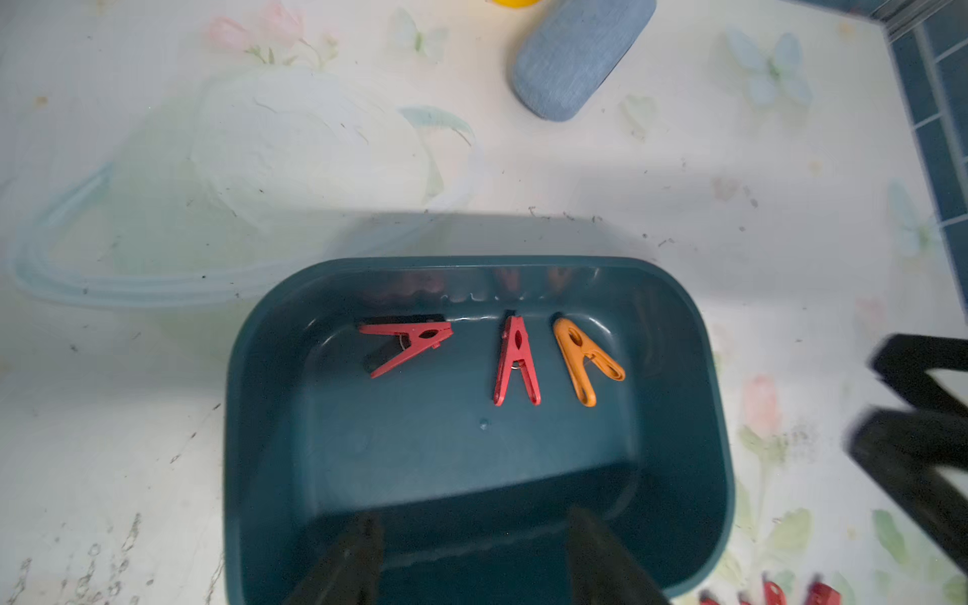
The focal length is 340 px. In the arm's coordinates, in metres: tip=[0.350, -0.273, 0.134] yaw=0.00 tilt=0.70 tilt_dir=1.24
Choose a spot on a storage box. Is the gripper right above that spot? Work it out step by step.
Storage box: at (419, 460)
Spot straight below the gripper: (422, 447)
Offset right in the picture ≈ -0.002 m
Offset up in the picture ≈ -0.007 m
Picture right, in the arm's axes = (cos(yaw), sin(yaw)) = (cos(0.00), sin(0.00)) = (1.000, 0.000)
Picture up, in the arm's axes = (-sin(yaw), cos(yaw)) = (0.000, 1.000)
Move = offset right · picture right + offset up · picture up = -0.002 · (1.000, 0.000) + (-0.007) · (0.000, 1.000) = (-0.002, -0.007) m
Target = tip + move = (0.350, -0.273) + (-0.002, -0.007) = (0.348, -0.280) m
Distance to move = √((-0.002)² + (-0.007)²) = 0.007 m
Lined up (within 0.02 m)? 0.007 < 0.02, so yes
